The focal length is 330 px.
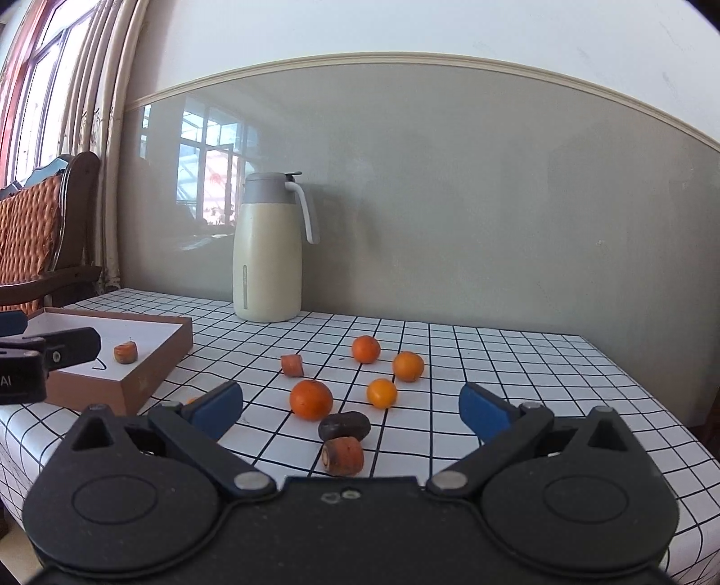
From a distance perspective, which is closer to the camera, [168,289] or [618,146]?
[618,146]

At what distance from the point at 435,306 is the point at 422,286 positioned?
0.049 m

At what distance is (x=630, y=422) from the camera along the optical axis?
281 millimetres

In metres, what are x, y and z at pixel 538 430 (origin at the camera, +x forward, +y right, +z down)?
(0.072, 0.048, 0.032)

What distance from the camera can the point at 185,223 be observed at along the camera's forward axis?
76.4cm

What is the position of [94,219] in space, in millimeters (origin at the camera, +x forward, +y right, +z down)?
(749, -756, -253)

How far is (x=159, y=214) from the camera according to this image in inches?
30.61

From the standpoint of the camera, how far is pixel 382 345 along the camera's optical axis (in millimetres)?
531

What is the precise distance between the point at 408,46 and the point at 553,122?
1.170ft

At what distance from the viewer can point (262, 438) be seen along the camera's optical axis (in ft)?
0.935

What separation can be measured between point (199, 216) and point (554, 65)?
93.0cm

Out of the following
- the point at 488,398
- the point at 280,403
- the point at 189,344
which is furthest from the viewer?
the point at 189,344

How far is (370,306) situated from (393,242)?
14.2 centimetres

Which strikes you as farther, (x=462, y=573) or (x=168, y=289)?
(x=168, y=289)

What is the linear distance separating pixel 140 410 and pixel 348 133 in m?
0.624

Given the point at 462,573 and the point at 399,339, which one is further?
the point at 399,339

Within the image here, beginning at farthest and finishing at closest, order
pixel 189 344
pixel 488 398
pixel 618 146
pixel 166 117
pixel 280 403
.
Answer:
pixel 166 117 → pixel 618 146 → pixel 189 344 → pixel 280 403 → pixel 488 398

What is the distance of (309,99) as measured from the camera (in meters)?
0.638

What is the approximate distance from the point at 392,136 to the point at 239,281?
16.51 inches

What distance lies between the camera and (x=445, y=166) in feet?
2.017

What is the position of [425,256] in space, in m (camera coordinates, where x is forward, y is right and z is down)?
(0.663, 0.148, -0.098)

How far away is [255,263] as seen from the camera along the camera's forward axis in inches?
22.93

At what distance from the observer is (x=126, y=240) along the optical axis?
0.821m
